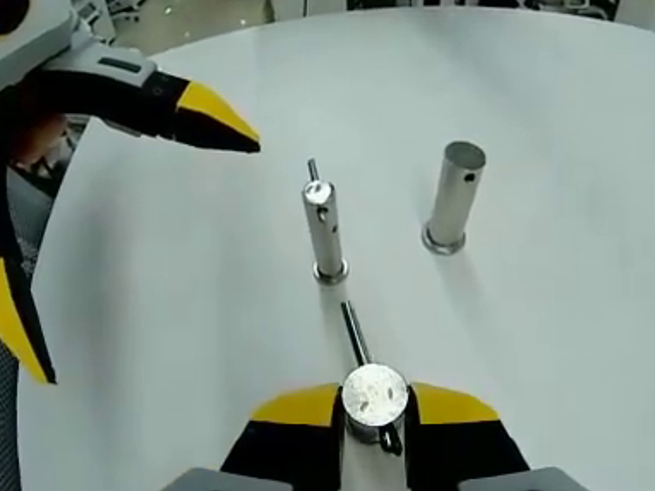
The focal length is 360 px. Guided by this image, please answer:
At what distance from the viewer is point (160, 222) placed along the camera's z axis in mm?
231

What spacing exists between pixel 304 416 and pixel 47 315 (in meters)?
0.22

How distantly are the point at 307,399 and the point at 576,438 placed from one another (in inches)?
5.57

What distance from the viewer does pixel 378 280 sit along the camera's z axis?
7.64 inches

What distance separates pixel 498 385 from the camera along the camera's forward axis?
0.505ft

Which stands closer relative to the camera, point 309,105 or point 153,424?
point 153,424

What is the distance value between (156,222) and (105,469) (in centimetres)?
16.4

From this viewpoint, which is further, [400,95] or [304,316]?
[400,95]

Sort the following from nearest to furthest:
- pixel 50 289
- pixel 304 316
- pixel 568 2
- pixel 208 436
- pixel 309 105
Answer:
pixel 208 436
pixel 304 316
pixel 50 289
pixel 309 105
pixel 568 2

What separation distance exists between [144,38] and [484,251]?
323.8 centimetres

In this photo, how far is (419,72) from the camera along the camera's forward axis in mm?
312

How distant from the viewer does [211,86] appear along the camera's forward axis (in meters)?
0.33

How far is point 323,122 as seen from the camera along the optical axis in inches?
10.88

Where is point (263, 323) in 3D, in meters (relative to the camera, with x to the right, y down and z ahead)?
(-0.034, 0.041, 0.186)

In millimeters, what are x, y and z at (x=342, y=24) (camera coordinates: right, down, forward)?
(14, -273, 392)

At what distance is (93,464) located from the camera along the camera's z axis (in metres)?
0.14

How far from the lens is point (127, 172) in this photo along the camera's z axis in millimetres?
266

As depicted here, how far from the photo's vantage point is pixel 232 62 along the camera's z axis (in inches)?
13.97

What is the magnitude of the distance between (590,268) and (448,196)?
0.367ft

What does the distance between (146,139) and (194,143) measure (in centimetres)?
15.7

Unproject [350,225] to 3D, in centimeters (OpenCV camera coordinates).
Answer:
(1.4, -1.2, 21.6)

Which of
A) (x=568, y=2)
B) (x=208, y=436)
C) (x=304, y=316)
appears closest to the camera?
(x=208, y=436)

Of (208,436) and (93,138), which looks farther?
(93,138)
